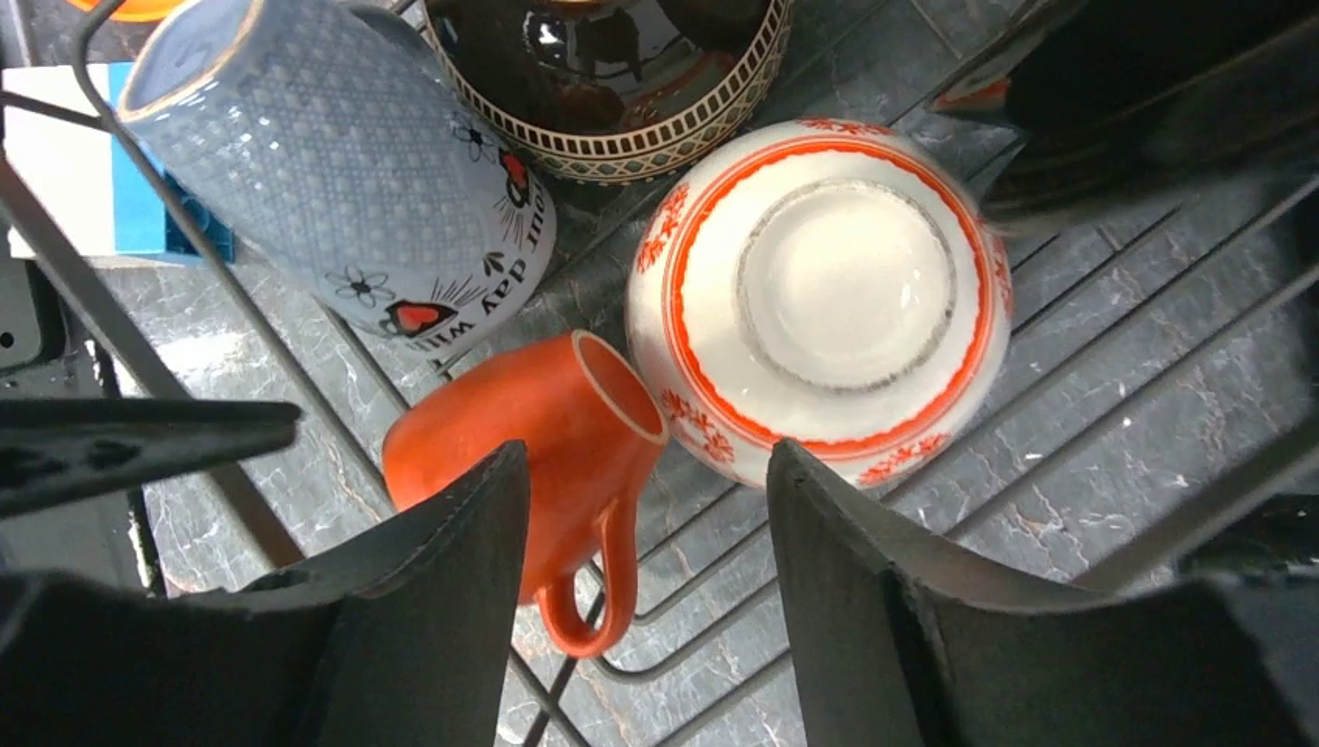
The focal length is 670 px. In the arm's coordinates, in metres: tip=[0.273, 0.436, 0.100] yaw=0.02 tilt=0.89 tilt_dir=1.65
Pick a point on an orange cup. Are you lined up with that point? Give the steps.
Orange cup: pixel (556, 396)
Going straight down, the gripper lands at: (656, 441)
Gap right in the picture: about -0.024 m
Gap up in the picture: about 0.012 m
Picture right, in the arm's axes = (cos(yaw), sin(yaw)) = (cos(0.02), sin(0.02)) = (1.000, 0.020)
Picture up, in the arm's axes = (-sin(yaw), cos(yaw)) = (-0.020, 1.000)
Move = gap right * picture right + gap up * picture up = -0.024 * (1.000, 0.020) + 0.012 * (-0.020, 1.000) = (-0.024, 0.012) m
Target = tip + move = (0.273, 0.436) + (-0.024, 0.012) = (0.249, 0.448) m
Length of the move = sqrt((-0.024)^2 + 0.012^2) = 0.027 m
Lined up (within 0.02 m)? 0.027 >= 0.02, so no
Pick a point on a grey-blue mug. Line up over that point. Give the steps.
Grey-blue mug: pixel (286, 101)
Going straight down, the gripper lands at: (656, 441)
Gap right in the picture: about -0.072 m
Gap up in the picture: about 0.073 m
Picture right, in the arm's axes = (cos(yaw), sin(yaw)) = (cos(0.02), sin(0.02)) = (1.000, 0.020)
Picture up, in the arm's axes = (-sin(yaw), cos(yaw)) = (-0.020, 1.000)
Move = gap right * picture right + gap up * picture up = -0.072 * (1.000, 0.020) + 0.073 * (-0.020, 1.000) = (-0.073, 0.072) m
Target = tip + move = (0.273, 0.436) + (-0.073, 0.072) = (0.200, 0.508) m
Length of the move = sqrt((-0.073)^2 + 0.072^2) = 0.103 m
Already lined up (within 0.02 m)? 0.103 >= 0.02, so no
